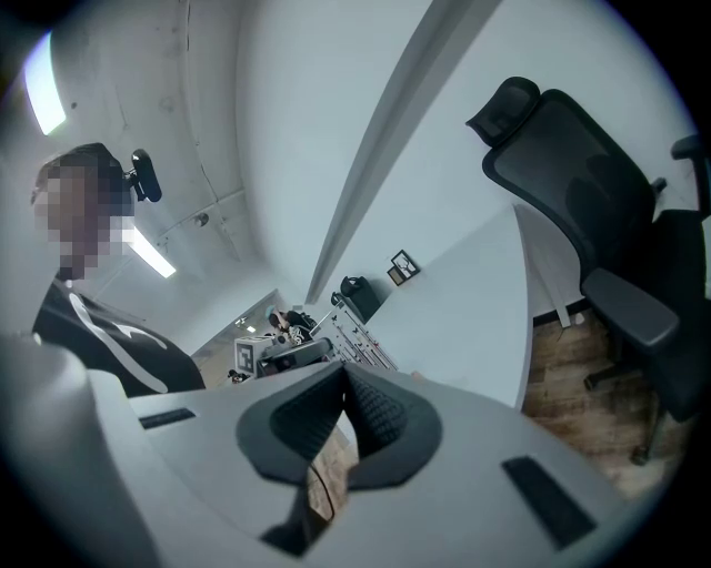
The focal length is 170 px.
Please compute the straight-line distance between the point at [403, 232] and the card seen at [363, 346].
0.94 meters
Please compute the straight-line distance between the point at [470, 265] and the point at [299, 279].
2.32 meters
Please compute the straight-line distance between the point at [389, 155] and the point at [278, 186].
1.10 meters
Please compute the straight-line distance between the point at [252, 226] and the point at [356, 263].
2.13 meters
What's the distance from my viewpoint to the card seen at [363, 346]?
0.25 meters
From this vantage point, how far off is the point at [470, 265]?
0.50 meters
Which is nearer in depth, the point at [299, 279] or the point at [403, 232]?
the point at [403, 232]
